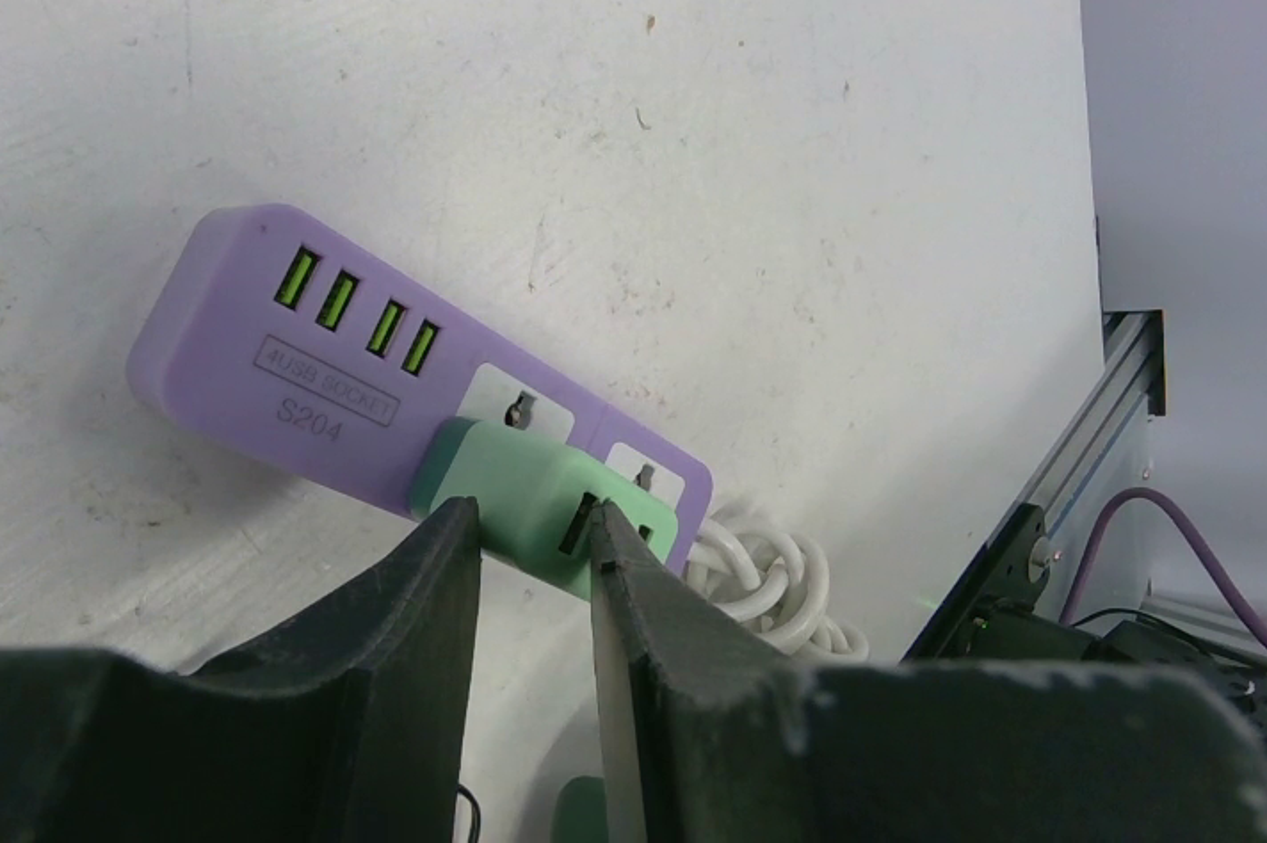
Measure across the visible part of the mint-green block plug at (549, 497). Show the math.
Actual size ~ 2.6 cm
Endpoints: (515, 566), (574, 448)
Size in the image = sqrt((574 - 515)**2 + (566 - 448)**2) = 132 px
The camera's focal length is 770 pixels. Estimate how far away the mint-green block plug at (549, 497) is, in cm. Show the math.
Depth = focal length * actual size / size in the image = 770 * 2.6 / 132 = 15.2 cm
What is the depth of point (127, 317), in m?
0.162
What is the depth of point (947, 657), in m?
0.419
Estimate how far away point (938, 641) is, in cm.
42.1
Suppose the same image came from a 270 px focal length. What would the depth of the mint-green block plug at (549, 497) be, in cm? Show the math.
Depth = focal length * actual size / size in the image = 270 * 2.6 / 132 = 5.3 cm
